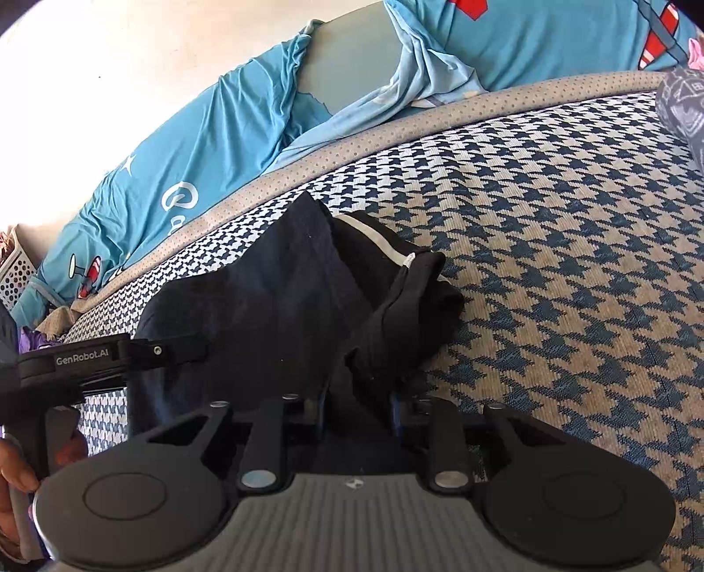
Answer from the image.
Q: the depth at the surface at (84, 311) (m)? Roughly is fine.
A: 0.57 m
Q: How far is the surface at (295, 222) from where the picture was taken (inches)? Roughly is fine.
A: 9 in
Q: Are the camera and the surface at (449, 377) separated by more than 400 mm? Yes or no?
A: no
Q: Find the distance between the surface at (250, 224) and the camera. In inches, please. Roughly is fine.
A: 14 in
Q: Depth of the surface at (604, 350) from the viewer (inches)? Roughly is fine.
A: 5 in
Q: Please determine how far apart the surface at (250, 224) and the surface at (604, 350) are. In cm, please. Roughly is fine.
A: 36 cm
